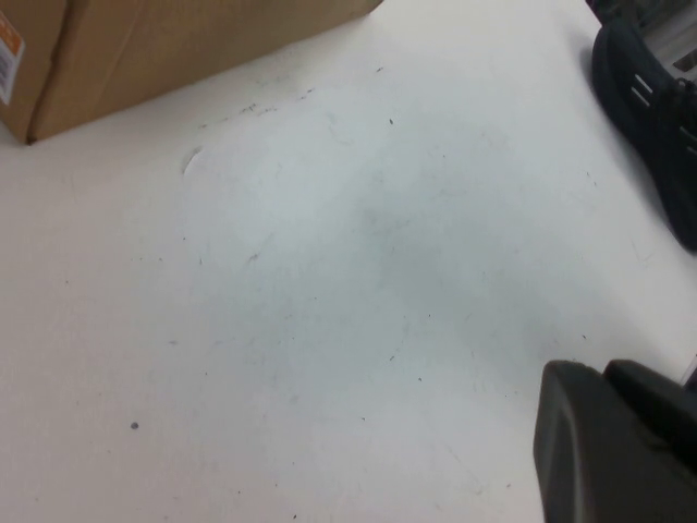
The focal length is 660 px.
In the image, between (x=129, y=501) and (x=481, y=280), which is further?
(x=481, y=280)

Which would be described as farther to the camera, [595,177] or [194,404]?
[595,177]

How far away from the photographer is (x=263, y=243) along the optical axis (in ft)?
1.335

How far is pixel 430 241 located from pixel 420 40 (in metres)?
0.198

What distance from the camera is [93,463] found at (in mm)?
309

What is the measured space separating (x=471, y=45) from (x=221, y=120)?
0.974 feet

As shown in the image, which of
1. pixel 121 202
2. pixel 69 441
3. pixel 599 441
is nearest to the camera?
pixel 599 441

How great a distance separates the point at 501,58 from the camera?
2.093 ft

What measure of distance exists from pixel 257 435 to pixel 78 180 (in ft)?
0.548

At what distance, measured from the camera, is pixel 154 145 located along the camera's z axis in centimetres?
39.0

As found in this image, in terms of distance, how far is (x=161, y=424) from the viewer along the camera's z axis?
1.091 ft

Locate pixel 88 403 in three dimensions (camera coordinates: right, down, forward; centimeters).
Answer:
(-12.2, 6.1, 31.8)

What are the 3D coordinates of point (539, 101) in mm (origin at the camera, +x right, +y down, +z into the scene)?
(189, -170, 645)

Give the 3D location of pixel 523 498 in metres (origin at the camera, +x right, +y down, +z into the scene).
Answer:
(0.119, 0.148, 0.444)

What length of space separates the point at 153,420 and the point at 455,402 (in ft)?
0.670

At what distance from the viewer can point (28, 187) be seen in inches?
13.36

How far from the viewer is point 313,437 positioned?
1.232ft

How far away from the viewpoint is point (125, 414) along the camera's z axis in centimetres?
32.5

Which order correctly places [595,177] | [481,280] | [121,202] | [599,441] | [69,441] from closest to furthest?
1. [599,441]
2. [69,441]
3. [121,202]
4. [481,280]
5. [595,177]

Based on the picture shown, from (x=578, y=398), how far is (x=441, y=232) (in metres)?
0.410

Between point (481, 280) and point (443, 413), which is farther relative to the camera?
point (481, 280)

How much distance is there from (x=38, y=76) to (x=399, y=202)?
0.261 m

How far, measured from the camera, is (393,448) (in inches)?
15.84
